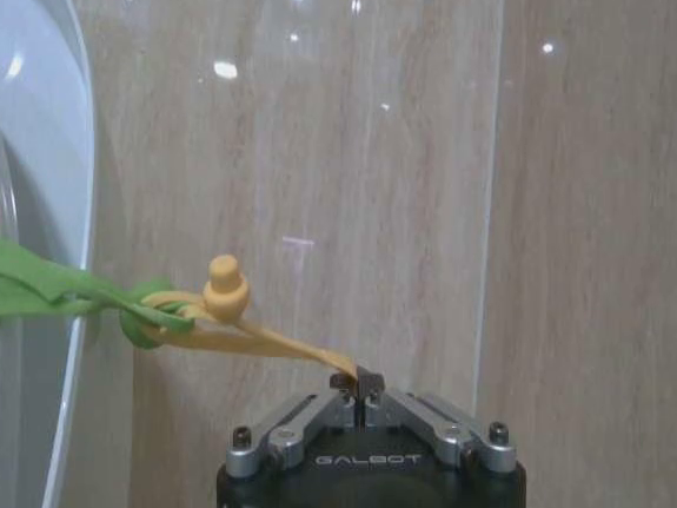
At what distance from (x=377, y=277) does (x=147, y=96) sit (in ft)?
1.199

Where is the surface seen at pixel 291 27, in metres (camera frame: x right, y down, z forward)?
(-0.066, -0.239, 0.540)

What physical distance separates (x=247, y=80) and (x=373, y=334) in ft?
1.051

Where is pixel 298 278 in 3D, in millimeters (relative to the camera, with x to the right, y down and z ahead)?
(-53, 24, 506)

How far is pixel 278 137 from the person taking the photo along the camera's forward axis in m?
0.534

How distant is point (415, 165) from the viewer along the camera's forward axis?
1.820ft

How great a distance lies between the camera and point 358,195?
54.5 cm

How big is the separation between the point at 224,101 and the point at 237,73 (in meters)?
0.035

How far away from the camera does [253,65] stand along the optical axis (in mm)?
533

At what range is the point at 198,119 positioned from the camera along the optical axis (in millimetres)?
524

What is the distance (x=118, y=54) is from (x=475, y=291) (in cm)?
55.6

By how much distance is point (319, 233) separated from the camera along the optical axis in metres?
0.538

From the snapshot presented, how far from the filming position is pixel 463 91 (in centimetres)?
56.1

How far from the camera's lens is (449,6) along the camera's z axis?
0.562 meters

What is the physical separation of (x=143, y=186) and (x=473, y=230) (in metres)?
0.469

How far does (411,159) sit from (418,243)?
0.301 feet

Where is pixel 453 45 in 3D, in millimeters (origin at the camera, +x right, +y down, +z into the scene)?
(171, -231, 561)

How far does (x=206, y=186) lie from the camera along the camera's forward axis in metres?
0.526
